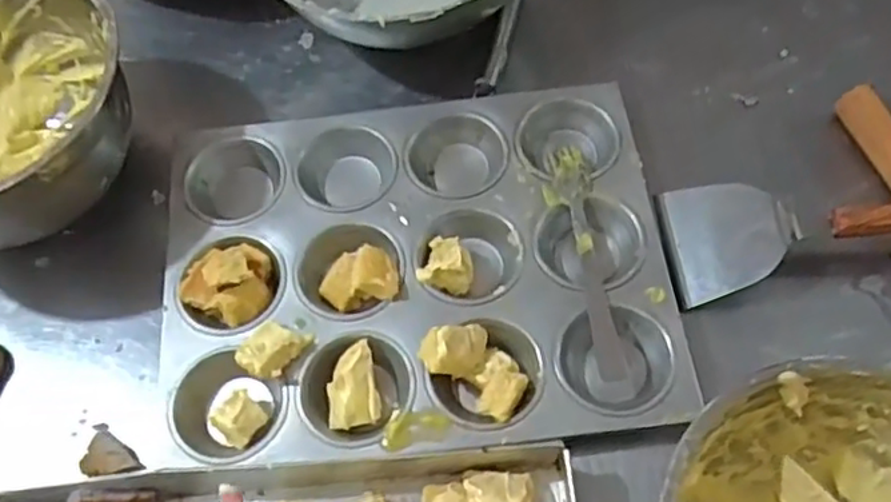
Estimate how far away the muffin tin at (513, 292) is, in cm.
52.3
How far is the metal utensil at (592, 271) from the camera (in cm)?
51.4
